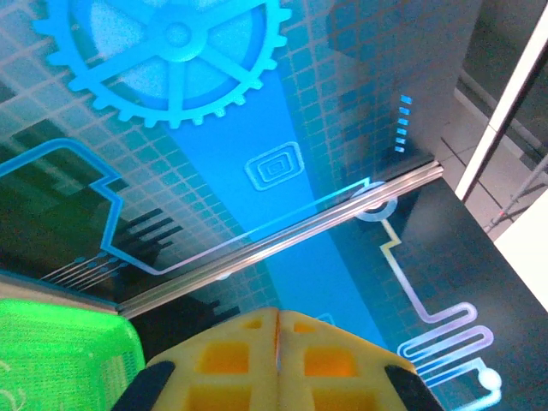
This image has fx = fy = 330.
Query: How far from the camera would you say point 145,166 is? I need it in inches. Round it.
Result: Approx. 22 inches.
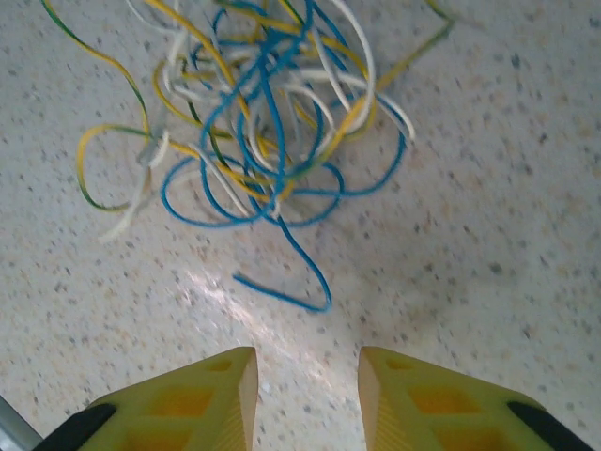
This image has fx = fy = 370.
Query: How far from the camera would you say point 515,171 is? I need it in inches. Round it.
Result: Approx. 5 inches.
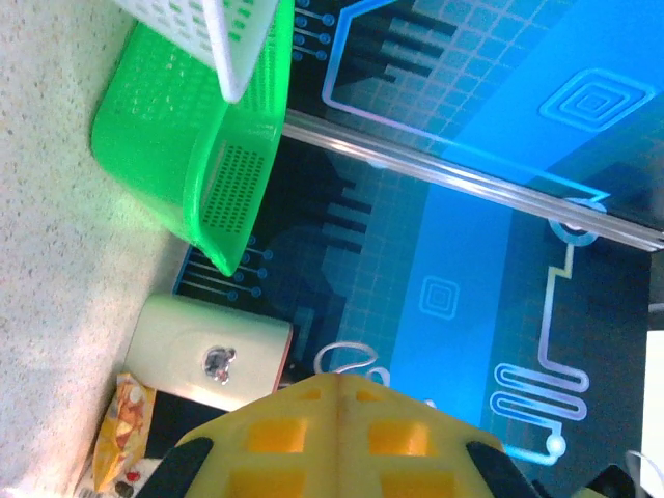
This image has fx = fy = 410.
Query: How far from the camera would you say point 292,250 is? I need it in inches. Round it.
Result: Approx. 31 inches.
